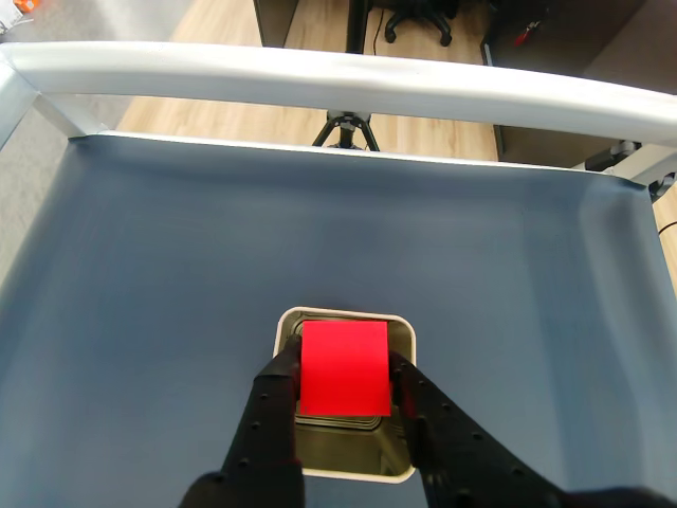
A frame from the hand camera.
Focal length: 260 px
Taking depth into account, point [402, 25] and point [436, 228] are 134.7 cm apart.
Measured in 3D, the distance from point [324, 297] to point [77, 398] is 19.6 cm.
Measured from the camera, point [436, 228] is 23.2 cm away.
Given point [364, 382] and point [401, 177], the farther one from the lens is point [401, 177].
Between point [515, 308] and point [402, 25], the one more in the foreground is point [515, 308].
Point [324, 297] appears at a camera distance of 21.3 cm.
From the lens, point [77, 398] is about 18.8 cm away.
